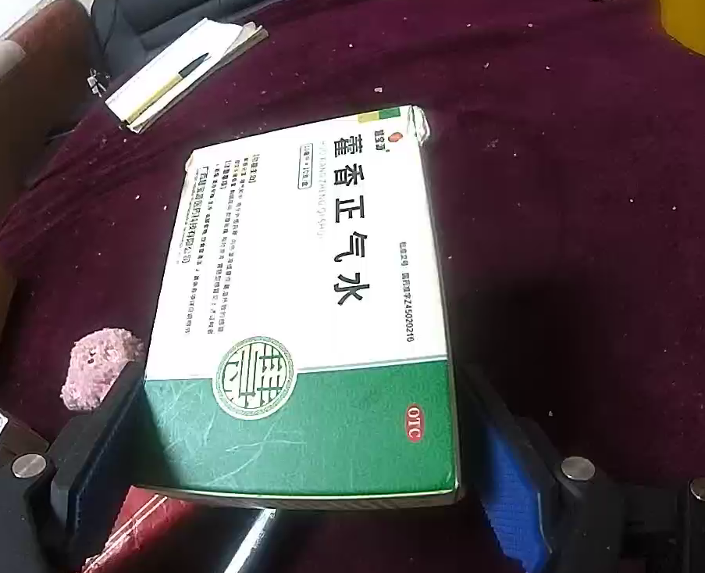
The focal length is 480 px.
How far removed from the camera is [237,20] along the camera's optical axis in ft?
1.838

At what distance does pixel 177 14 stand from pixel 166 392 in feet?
5.111

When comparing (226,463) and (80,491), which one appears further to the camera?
(226,463)

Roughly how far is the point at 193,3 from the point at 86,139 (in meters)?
1.019

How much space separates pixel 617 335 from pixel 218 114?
376 millimetres

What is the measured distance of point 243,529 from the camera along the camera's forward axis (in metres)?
0.168

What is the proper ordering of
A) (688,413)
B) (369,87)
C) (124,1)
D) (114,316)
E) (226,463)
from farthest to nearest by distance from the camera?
(124,1)
(369,87)
(114,316)
(688,413)
(226,463)

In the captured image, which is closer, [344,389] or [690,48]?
[344,389]

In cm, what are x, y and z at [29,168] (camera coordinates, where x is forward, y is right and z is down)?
(125.9, -103.9, -36.5)

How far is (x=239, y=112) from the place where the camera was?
1.293 ft

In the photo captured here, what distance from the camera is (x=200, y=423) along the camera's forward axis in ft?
0.316

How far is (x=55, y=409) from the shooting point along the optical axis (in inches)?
10.05

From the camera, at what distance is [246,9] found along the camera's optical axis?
1.258 m

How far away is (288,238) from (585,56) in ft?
0.901

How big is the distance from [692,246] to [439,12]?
31.3cm

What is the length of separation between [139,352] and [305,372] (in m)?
0.168

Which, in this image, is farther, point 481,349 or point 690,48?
point 690,48

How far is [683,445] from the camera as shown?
0.441 feet

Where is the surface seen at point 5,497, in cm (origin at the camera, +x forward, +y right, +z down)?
(6.1, -5.8, 3.9)

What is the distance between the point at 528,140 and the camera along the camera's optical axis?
9.76 inches

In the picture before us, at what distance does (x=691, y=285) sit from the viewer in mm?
166

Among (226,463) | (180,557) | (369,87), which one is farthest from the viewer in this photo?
(369,87)

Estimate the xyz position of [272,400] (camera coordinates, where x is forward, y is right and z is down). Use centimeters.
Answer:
(9.7, -1.6, 2.4)
